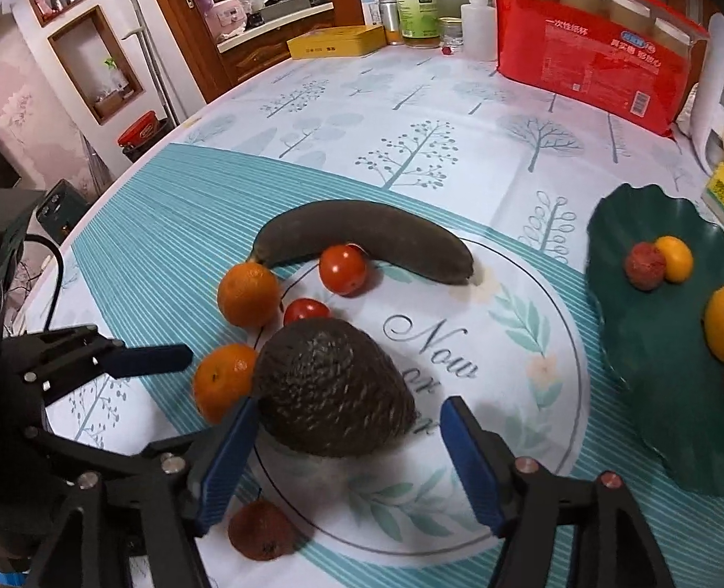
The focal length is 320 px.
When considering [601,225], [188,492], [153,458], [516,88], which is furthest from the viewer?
[516,88]

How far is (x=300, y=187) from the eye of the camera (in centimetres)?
26.2

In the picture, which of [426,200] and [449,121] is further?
[449,121]

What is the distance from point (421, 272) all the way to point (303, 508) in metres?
0.146

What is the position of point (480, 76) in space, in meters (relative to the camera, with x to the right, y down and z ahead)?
(0.173, -0.317, 0.362)

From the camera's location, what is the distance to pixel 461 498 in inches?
4.88

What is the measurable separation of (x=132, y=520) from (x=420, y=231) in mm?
185

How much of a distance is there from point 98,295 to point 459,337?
0.333 metres

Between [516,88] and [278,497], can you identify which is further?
[516,88]

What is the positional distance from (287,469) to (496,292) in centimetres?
15.4

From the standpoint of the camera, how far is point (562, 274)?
179 mm

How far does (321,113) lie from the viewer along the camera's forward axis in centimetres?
33.9

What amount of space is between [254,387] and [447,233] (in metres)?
0.130

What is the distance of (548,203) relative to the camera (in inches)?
8.38

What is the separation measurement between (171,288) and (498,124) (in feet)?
1.141

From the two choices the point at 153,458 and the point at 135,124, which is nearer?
the point at 153,458

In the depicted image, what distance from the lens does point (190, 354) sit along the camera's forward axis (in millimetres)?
171

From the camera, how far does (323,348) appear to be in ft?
0.400

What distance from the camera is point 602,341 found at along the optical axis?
129 millimetres

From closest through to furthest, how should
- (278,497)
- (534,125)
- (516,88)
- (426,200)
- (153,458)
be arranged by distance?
(153,458) → (278,497) → (426,200) → (534,125) → (516,88)

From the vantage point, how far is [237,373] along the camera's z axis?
14.0 cm

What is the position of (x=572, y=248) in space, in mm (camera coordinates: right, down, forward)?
(147, -34, 188)

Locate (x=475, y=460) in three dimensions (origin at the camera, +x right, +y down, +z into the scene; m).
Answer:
(0.033, 0.047, 0.078)
